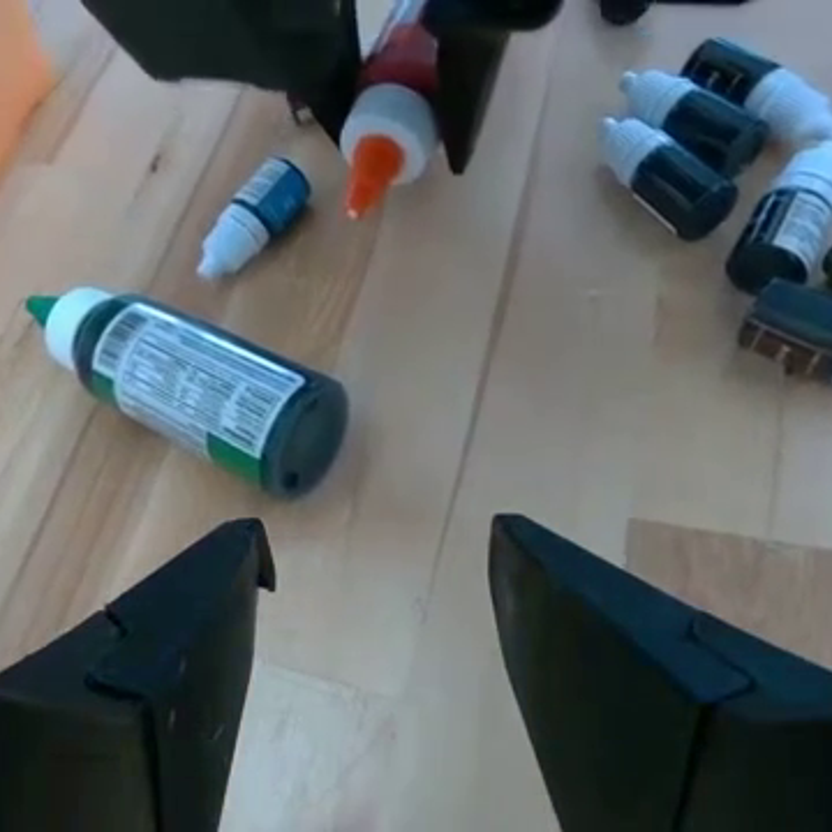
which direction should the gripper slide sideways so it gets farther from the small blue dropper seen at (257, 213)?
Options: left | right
right
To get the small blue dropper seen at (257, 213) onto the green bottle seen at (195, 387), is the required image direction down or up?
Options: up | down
down
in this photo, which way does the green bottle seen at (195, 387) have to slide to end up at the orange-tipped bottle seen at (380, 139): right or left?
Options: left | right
right
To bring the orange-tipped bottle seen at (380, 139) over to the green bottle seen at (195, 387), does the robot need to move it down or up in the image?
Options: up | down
down
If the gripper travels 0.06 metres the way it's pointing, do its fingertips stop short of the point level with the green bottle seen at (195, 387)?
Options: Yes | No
Yes
